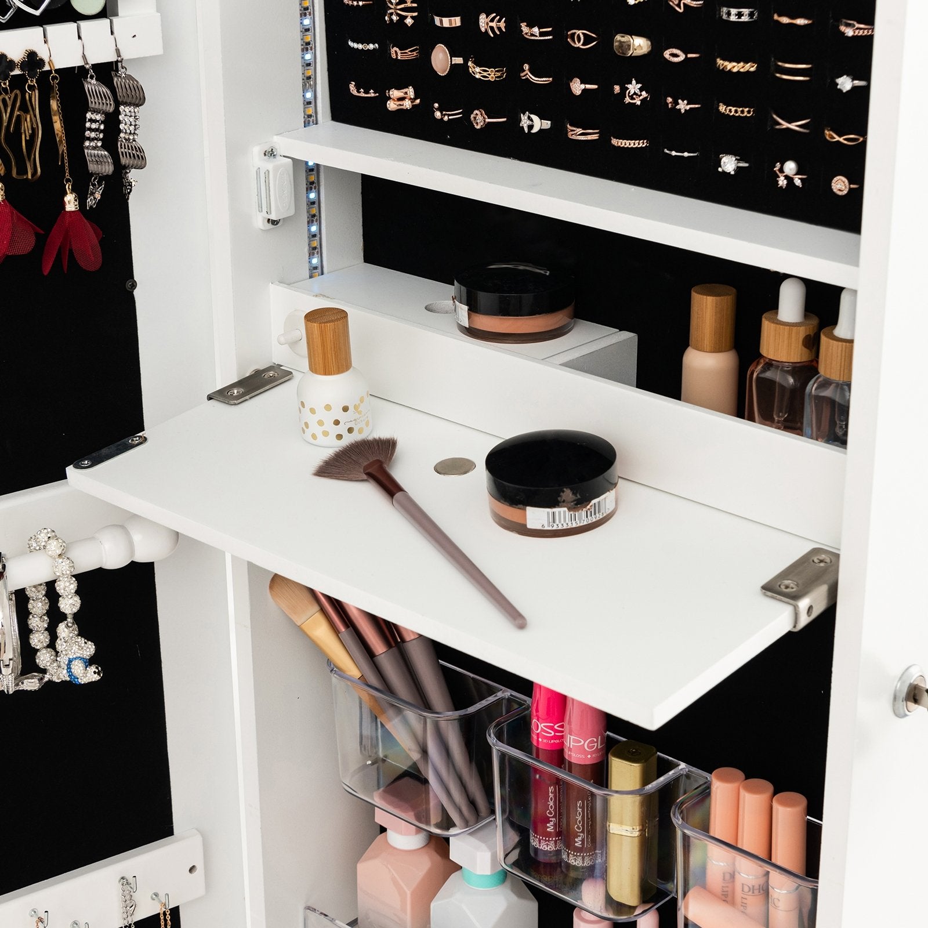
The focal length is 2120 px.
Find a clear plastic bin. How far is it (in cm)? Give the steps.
Location: (611, 835)
Endpoints: (494, 767), (674, 881)
Apparent size = √((674 − 494)² + (881 − 767)²) = 213 px
Real size ≈ 11.5 cm
Depth = focal length × real size / apparent size = 2120 × 11.5 / 213 = 114.5 cm
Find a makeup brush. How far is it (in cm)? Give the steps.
Location: (377, 471)
Endpoints: (345, 445), (525, 624)
Apparent size = √((525 − 345)² + (624 − 445)²) = 254 px
Real size ≈ 12.9 cm
Depth = focal length × real size / apparent size = 2120 × 12.9 / 254 = 107.7 cm
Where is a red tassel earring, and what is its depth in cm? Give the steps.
Location: (72, 216)
Endpoints: (49, 50), (84, 269)
Apparent size = √((84 − 49)² + (269 − 50)²) = 222 px
Real size ≈ 11.9 cm
Depth = focal length × real size / apparent size = 2120 × 11.9 / 222 = 113.6 cm
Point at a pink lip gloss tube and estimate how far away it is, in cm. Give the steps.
Location: (579, 797)
Endpoints: (581, 879), (584, 703)
Apparent size = √((584 − 581)² + (879 − 703)²) = 176 px
Real size ≈ 9.5 cm
Depth = focal length × real size / apparent size = 2120 × 9.5 / 176 = 114.4 cm
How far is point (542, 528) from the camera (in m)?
1.028
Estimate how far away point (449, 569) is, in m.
1.012
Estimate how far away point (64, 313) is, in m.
1.167
